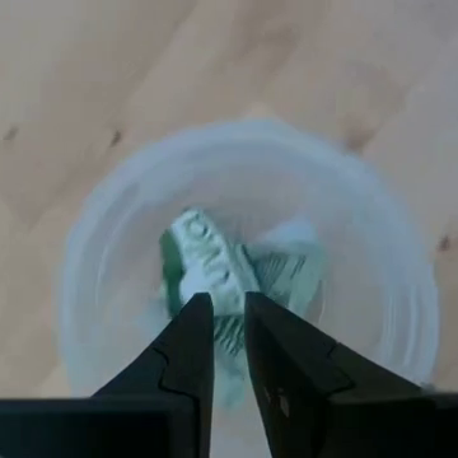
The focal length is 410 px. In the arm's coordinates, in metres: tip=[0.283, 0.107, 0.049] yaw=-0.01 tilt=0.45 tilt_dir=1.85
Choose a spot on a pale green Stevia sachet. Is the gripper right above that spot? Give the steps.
Pale green Stevia sachet: at (206, 260)
Going straight down, the gripper lands at: (230, 294)
Gap right in the picture ≈ -0.008 m
Gap up in the picture ≈ 0.012 m
Picture right, in the arm's axes = (cos(yaw), sin(yaw)) = (cos(-0.01), sin(-0.01)) = (1.000, -0.010)
Picture up, in the arm's axes = (-sin(yaw), cos(yaw)) = (0.010, 1.000)
Move = gap right × picture right + gap up × picture up = -0.008 × (1.000, -0.010) + 0.012 × (0.010, 1.000) = (-0.008, 0.012) m
Target = tip + move = (0.283, 0.107) + (-0.008, 0.012) = (0.275, 0.119) m
Length of the move = √((-0.008)² + 0.012²) = 0.014 m
Lined up (within 0.02 m)? 0.014 < 0.02, so yes
